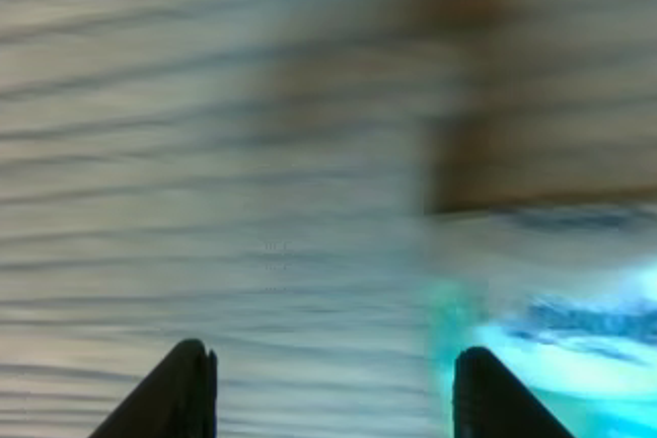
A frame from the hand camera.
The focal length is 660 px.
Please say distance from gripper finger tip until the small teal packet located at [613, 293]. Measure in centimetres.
6 centimetres
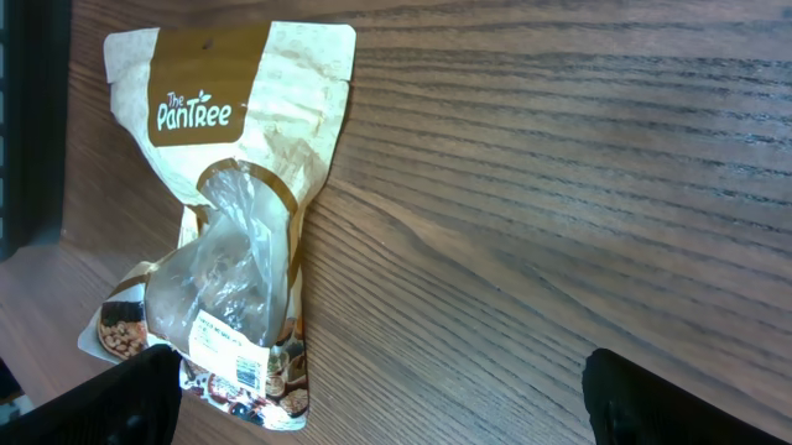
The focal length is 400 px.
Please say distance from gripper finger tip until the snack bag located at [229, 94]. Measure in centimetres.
16 centimetres
